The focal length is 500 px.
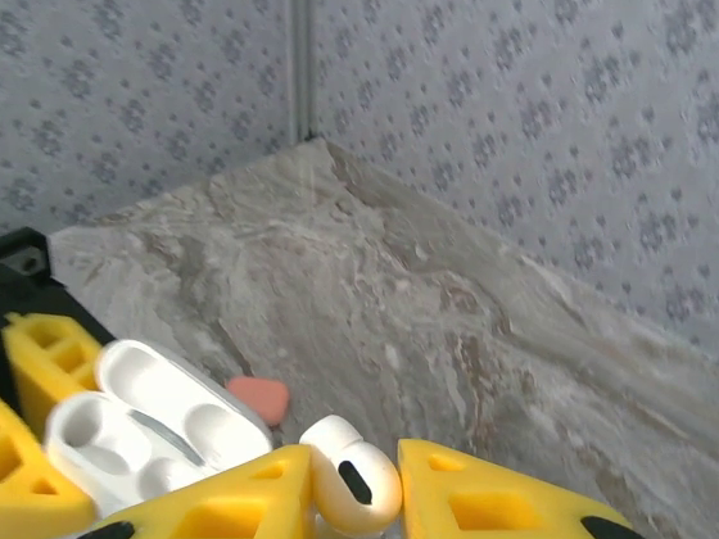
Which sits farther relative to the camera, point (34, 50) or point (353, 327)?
point (34, 50)

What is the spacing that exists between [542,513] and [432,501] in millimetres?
14

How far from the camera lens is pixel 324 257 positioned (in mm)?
640

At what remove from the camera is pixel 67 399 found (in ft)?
0.47

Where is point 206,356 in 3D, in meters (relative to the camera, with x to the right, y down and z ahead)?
(-0.158, 0.089, 0.511)

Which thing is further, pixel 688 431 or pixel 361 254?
pixel 361 254

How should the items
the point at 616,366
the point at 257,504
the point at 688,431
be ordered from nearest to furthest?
the point at 257,504 < the point at 688,431 < the point at 616,366

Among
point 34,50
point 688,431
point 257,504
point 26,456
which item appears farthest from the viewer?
point 34,50

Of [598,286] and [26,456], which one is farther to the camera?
[598,286]

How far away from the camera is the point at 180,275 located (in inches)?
23.68

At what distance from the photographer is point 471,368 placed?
514mm

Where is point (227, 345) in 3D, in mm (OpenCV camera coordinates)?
(-138, 80, 523)

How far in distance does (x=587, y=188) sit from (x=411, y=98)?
0.929ft

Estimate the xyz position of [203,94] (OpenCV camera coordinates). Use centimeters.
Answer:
(-24.3, -27.3, 77.6)

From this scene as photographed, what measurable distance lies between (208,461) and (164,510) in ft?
0.27

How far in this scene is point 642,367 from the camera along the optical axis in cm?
52.7

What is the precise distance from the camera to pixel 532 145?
61.6 centimetres

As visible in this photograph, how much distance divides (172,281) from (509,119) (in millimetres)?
456

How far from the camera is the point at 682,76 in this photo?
1.549 feet

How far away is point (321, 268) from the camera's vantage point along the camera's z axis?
0.62 m

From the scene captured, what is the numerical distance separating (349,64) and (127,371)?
74.2cm

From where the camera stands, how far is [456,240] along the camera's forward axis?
0.68m

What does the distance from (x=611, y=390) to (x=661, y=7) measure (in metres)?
0.36
